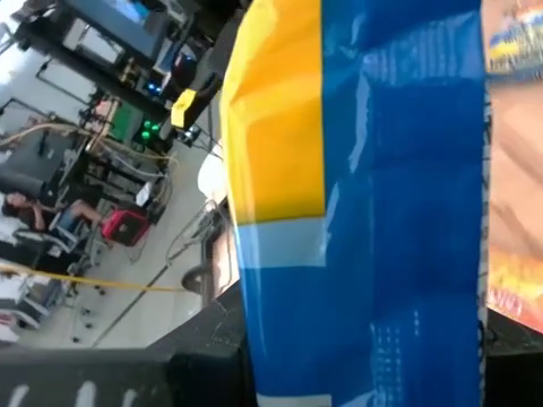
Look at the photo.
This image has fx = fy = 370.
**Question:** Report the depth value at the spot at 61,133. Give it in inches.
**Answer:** 163.9

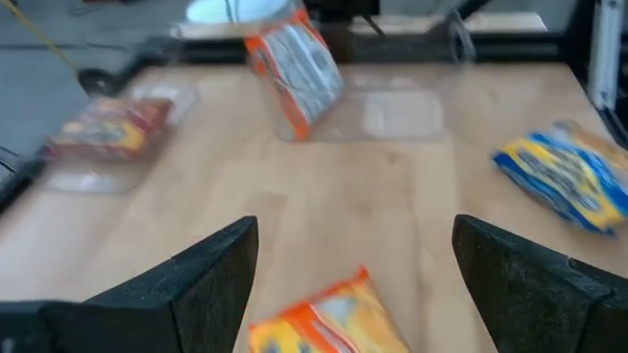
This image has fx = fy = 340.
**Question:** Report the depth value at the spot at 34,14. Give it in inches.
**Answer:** 138.9

